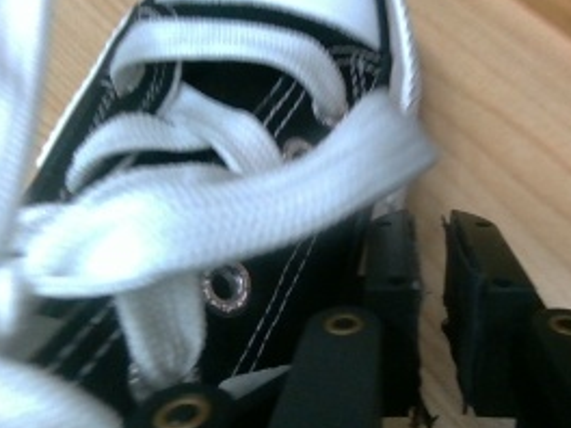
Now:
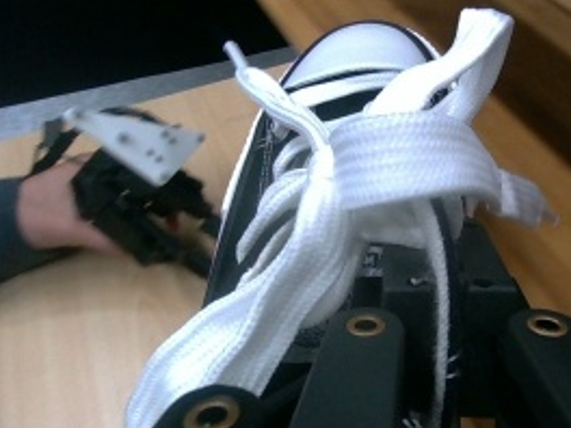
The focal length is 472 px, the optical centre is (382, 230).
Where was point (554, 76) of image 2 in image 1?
out of view
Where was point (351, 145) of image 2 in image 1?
moved
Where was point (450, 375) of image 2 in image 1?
moved
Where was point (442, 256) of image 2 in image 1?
moved
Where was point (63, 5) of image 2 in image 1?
out of view
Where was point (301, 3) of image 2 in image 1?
out of view
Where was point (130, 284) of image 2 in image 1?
out of view
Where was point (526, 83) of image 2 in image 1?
out of view
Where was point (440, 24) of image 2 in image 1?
out of view
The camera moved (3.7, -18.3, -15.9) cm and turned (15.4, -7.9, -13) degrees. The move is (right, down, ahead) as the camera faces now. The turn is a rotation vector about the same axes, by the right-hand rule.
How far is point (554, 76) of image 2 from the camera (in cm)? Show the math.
In image 1: out of view, so can't triangulate
Depth by eye ≈ 31.2 cm
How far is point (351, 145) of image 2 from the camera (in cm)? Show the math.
In image 1: it moved, so can't triangulate
Depth by eye ≈ 8.9 cm
